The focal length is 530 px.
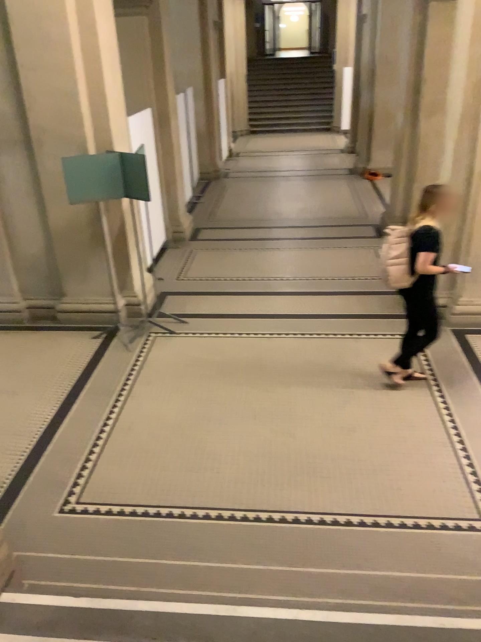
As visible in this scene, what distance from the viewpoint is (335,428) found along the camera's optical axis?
13.2ft

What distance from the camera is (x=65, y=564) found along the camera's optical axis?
302 centimetres

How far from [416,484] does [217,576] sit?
1422 millimetres

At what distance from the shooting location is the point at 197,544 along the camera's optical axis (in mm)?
3133

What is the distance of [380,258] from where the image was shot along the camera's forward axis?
412 cm

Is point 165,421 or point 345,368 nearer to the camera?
point 165,421

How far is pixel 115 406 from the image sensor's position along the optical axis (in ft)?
14.4

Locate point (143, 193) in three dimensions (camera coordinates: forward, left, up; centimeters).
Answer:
(488, 88, 110)

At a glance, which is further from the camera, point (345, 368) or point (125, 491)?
point (345, 368)

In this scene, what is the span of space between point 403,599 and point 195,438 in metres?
1.79

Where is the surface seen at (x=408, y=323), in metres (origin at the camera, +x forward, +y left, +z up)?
(4.31, -1.36, -0.08)

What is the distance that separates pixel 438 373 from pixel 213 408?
2.00m

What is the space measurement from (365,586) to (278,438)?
129cm

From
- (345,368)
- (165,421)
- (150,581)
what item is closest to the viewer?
(150,581)

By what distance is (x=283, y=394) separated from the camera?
4.48 metres

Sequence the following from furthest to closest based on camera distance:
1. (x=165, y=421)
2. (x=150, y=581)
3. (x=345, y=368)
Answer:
(x=345, y=368), (x=165, y=421), (x=150, y=581)

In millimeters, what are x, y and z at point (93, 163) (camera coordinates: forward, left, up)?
(4785, 1316, 1352)

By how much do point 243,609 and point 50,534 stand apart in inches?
52.0

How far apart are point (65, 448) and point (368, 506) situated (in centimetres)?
218

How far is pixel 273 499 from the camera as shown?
3.41 meters

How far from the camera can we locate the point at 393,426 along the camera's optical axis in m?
4.02

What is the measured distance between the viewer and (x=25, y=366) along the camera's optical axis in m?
4.94
